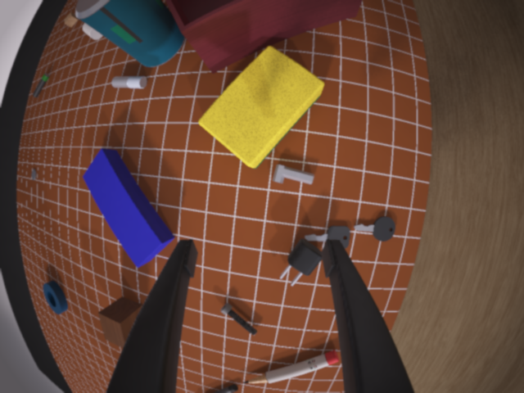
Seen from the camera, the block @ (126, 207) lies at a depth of 197 mm.
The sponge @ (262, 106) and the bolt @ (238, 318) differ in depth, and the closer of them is the sponge.
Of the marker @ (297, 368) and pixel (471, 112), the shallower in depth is the marker @ (297, 368).
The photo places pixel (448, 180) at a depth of 491 mm.
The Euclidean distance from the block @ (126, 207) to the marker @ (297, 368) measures 259 mm.
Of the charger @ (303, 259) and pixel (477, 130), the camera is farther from pixel (477, 130).
